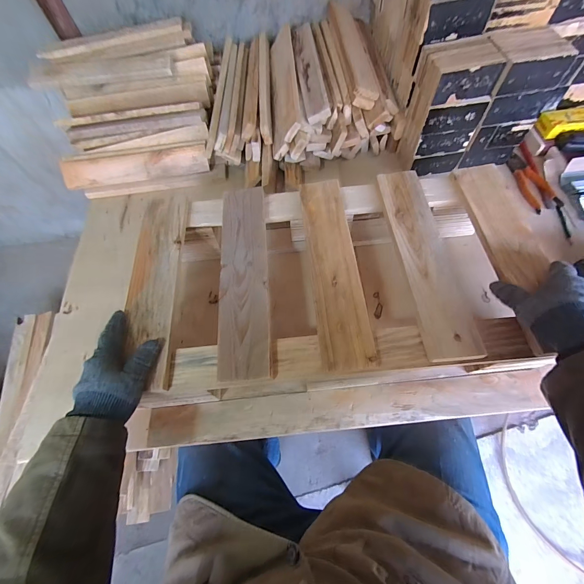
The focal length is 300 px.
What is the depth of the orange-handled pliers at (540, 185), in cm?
68.4
